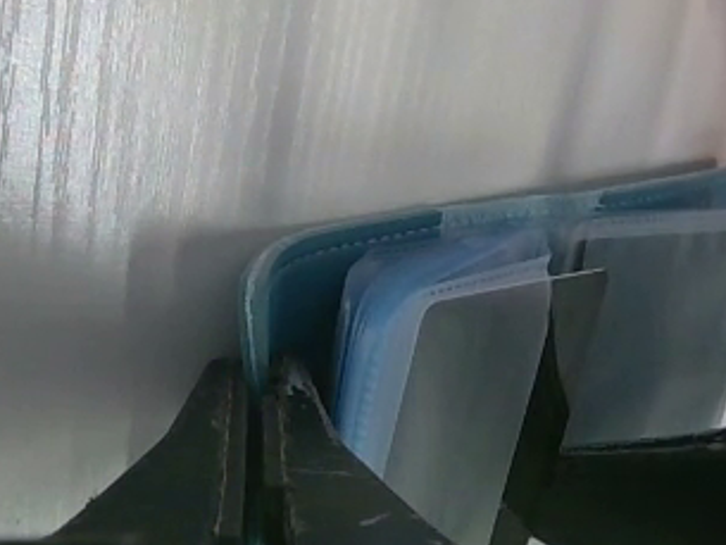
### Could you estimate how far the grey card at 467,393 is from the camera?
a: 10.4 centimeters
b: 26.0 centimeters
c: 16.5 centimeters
c

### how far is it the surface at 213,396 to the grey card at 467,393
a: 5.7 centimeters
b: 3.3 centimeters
a

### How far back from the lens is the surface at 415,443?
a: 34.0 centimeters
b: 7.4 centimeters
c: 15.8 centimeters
c

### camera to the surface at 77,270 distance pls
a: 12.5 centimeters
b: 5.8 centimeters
a

